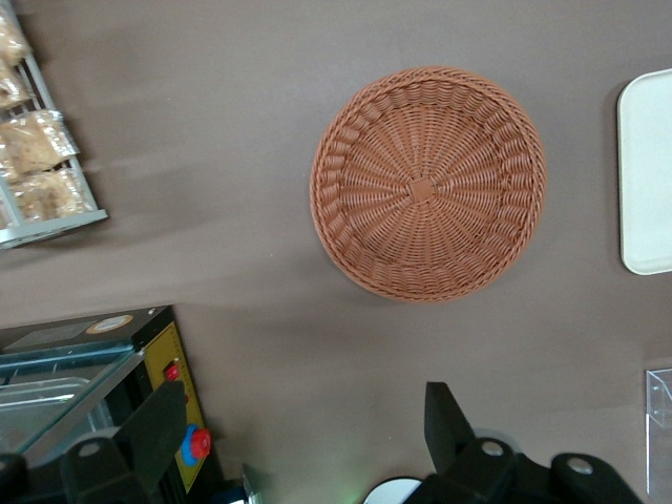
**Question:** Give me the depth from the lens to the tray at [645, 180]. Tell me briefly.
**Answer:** About 54.1 cm from the camera.

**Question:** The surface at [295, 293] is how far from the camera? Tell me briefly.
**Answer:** Close to 61.1 cm.

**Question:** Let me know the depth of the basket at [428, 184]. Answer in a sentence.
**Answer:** Its depth is about 54.6 cm.

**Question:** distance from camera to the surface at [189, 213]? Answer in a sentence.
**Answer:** It's about 58.9 cm away.

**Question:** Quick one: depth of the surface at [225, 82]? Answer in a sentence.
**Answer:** I'd say 54.1 cm.

